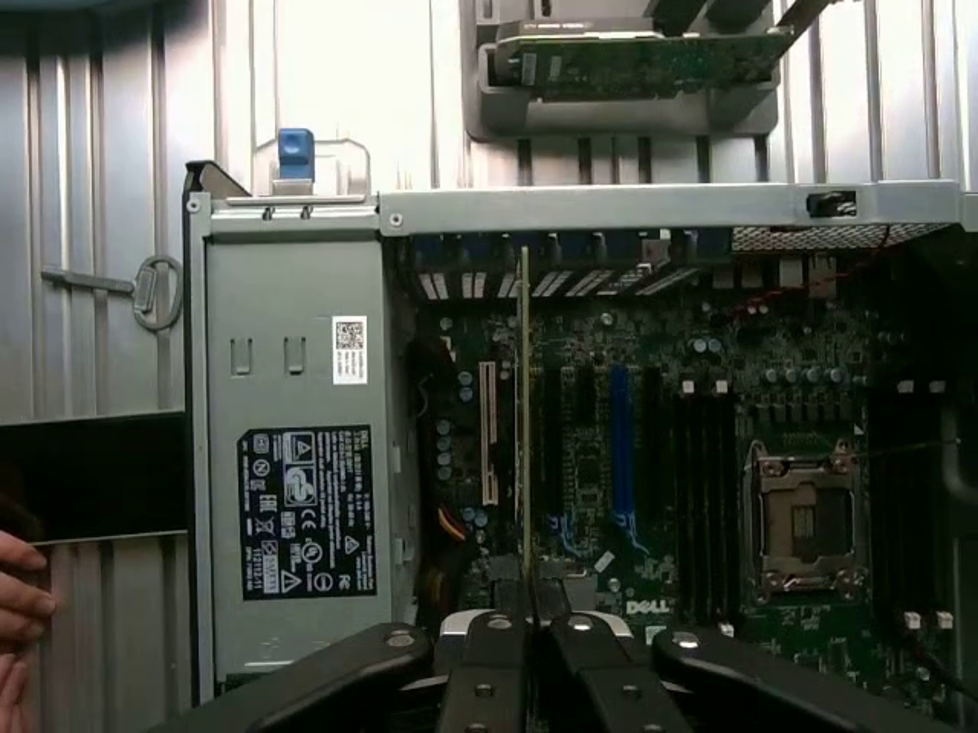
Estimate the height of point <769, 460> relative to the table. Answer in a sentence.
Its height is 2.2 cm.
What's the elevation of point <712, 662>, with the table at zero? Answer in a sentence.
Its height is 30.1 cm.
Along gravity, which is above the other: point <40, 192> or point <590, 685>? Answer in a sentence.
Point <590, 685> is higher.
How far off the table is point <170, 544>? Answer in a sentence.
It's 0.0 cm up.
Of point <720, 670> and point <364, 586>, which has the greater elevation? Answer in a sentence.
It's point <720, 670>.
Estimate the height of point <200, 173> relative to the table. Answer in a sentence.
Its height is 16.4 cm.
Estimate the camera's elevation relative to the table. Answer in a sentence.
It's 39.0 cm up.
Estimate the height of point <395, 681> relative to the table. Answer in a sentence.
Its height is 30.0 cm.
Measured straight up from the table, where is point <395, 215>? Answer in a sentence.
Its height is 16.7 cm.
